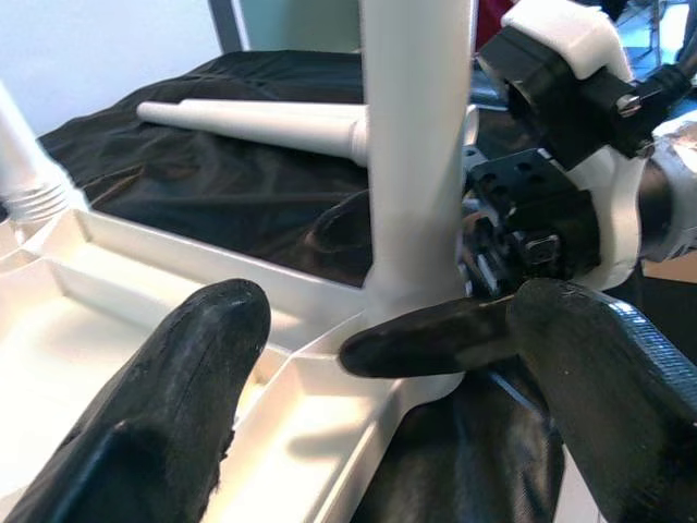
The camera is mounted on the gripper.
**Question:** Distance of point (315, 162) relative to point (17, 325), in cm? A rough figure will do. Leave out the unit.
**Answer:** 29

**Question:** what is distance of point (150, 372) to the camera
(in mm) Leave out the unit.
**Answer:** 63

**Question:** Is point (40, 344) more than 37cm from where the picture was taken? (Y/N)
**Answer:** N

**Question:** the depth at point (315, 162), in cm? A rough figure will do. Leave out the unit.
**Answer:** 47

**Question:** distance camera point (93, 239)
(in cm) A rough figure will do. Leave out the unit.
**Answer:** 36

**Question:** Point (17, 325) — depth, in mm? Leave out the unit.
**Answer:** 289

